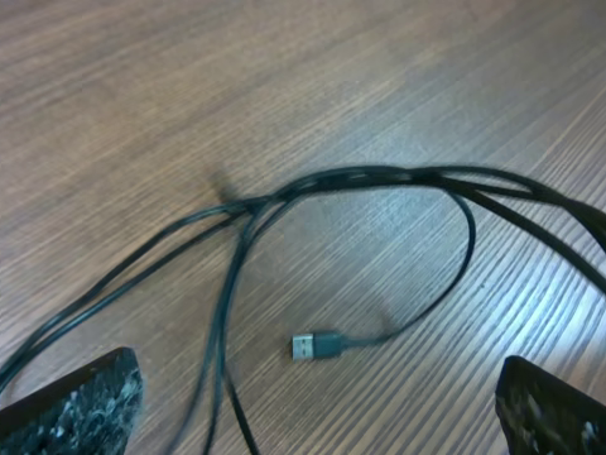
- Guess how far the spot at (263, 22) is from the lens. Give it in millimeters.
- The estimated depth of the spot at (263, 22) from the camera is 286mm.
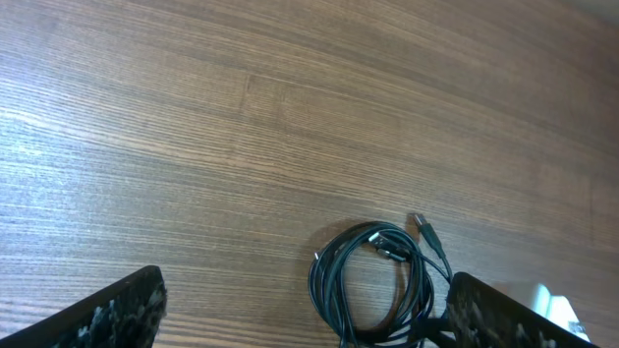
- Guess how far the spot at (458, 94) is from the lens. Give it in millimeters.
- The estimated depth of the spot at (458, 94) from the camera is 394mm.
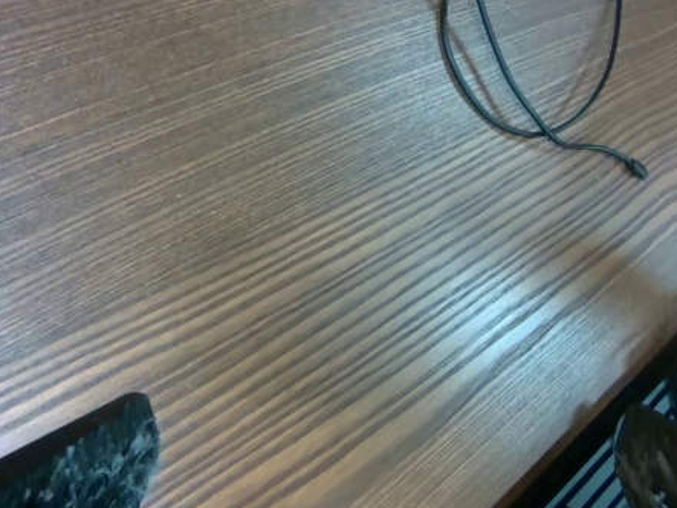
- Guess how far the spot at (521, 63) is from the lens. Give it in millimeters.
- The estimated depth of the spot at (521, 63) from the camera is 286mm.
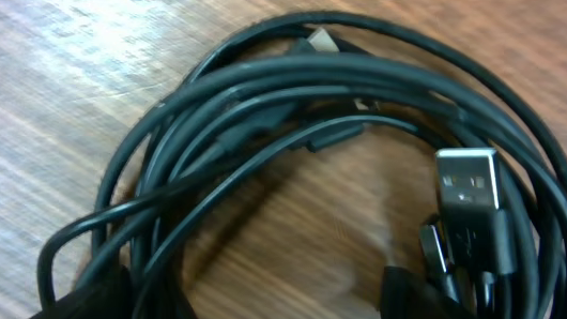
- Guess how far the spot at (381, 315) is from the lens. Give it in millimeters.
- The estimated depth of the spot at (381, 315) from the camera is 102mm.
